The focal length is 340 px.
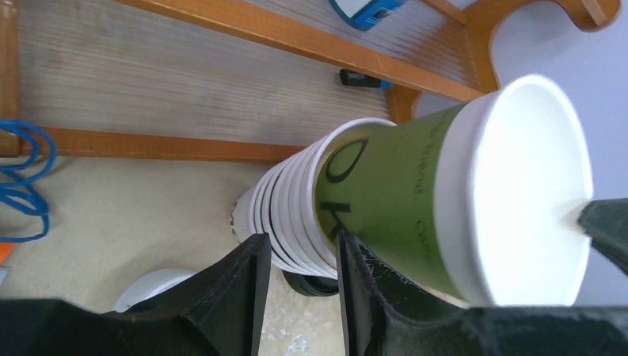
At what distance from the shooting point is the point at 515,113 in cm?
11.4

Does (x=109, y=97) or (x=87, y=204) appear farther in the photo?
(x=109, y=97)

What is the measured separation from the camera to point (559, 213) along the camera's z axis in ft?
0.435

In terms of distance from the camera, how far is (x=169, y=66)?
34.2 cm

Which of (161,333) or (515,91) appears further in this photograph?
(515,91)

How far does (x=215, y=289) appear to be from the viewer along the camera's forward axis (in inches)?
3.29

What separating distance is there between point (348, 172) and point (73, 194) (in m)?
0.237

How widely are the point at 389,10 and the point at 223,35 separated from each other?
19.9 cm

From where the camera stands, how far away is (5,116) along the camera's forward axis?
0.736 feet

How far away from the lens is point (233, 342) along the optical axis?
0.084 metres

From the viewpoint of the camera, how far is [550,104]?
11.9cm

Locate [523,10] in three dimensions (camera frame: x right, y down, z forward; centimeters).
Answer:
(27.0, -21.5, 43.0)

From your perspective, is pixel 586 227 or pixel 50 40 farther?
pixel 50 40

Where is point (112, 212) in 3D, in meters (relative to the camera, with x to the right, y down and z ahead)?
(-0.167, 0.028, 0.284)

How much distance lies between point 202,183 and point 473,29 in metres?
0.410

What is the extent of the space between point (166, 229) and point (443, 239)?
0.885 feet

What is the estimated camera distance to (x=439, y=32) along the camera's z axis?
41.7cm

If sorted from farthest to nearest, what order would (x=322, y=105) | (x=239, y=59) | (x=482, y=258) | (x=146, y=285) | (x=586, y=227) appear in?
(x=322, y=105) → (x=239, y=59) → (x=146, y=285) → (x=586, y=227) → (x=482, y=258)

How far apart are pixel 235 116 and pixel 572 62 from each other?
1.379 feet

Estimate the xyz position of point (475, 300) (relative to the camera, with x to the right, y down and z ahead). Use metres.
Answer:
(0.050, 0.037, 0.102)

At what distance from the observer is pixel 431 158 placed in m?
0.108

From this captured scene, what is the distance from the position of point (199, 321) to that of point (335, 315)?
373 mm

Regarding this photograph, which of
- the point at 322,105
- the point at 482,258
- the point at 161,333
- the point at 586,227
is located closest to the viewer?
the point at 161,333
